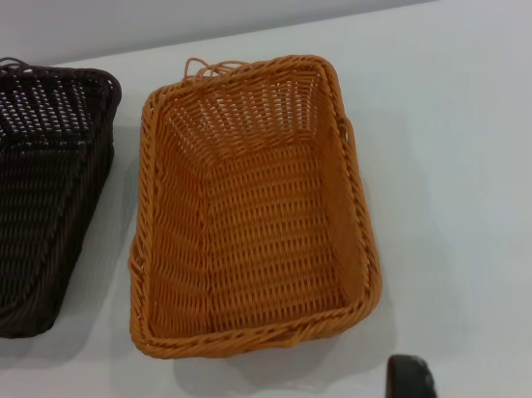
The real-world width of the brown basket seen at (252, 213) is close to 19.0cm.
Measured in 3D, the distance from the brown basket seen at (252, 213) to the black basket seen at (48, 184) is 23.4cm.
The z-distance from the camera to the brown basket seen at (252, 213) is 56.9cm.
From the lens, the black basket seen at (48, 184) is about 63.3cm away.
